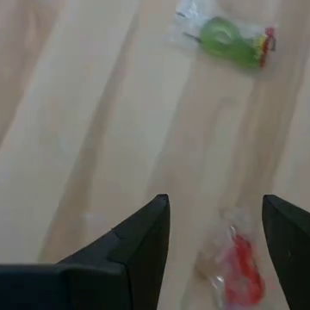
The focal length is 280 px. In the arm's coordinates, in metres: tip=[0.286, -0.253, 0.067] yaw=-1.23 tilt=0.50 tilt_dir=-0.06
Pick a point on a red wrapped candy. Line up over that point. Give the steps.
Red wrapped candy: at (237, 267)
Going straight down, the gripper lands at: (185, 199)
Offset right in the picture: about 0.033 m
Offset up in the picture: about -0.042 m
Picture right, in the arm's axes = (cos(yaw), sin(yaw)) = (cos(-1.23), sin(-1.23)) = (0.334, -0.942)
Picture up, in the arm's axes = (-sin(yaw), cos(yaw)) = (0.942, 0.334)
Move = offset right * picture right + offset up * picture up = 0.033 * (0.334, -0.942) + (-0.042) * (0.942, 0.334) = (-0.029, -0.045) m
Target = tip + move = (0.286, -0.253) + (-0.029, -0.045) = (0.257, -0.298) m
Distance to move = sqrt((-0.029)^2 + (-0.045)^2) = 0.054 m
Lined up already (within 0.02 m)? 0.054 >= 0.02, so no
